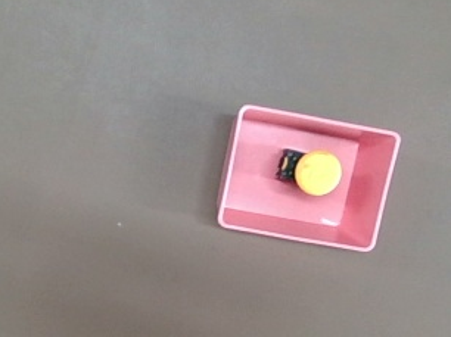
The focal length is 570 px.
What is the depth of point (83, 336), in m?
0.593
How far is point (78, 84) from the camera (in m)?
0.552
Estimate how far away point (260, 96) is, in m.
0.557
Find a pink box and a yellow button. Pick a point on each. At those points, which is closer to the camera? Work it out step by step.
Pink box: pixel (266, 205), depth ≈ 57.3 cm
Yellow button: pixel (319, 171), depth ≈ 48.7 cm
Depths: 48.7 < 57.3
Closer to the camera: yellow button
